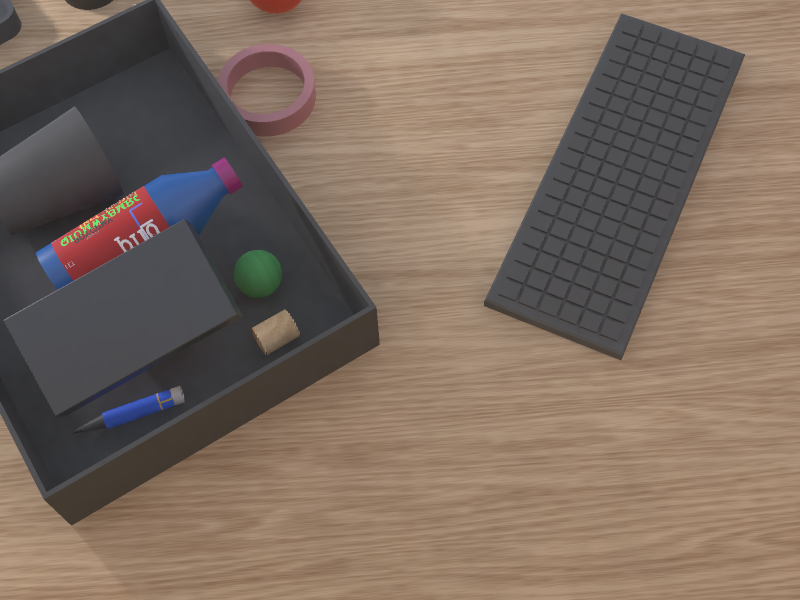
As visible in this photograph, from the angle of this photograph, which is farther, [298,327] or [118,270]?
[298,327]

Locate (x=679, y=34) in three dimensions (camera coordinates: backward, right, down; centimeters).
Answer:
(-112.1, 28.0, -26.6)

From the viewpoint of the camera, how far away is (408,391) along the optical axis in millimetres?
970

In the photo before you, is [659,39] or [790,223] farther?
[659,39]

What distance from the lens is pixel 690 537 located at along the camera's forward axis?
0.908m

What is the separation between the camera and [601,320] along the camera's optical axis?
0.978 metres

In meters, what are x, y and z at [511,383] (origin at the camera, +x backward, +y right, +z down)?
(-0.971, 0.097, 0.072)

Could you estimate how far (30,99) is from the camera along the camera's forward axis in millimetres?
1087

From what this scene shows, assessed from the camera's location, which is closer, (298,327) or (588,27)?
(298,327)

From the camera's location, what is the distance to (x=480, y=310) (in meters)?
1.004

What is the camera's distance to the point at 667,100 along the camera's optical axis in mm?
1082

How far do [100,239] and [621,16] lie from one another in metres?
0.567

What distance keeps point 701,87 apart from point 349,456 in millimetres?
500

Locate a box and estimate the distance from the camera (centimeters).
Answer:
(122, 318), 89.1 centimeters

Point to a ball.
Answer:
(257, 273)

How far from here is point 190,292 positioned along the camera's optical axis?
0.892 meters

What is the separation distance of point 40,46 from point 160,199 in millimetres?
325

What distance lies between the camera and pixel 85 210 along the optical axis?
105.5 centimetres

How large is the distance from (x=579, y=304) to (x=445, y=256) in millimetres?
132
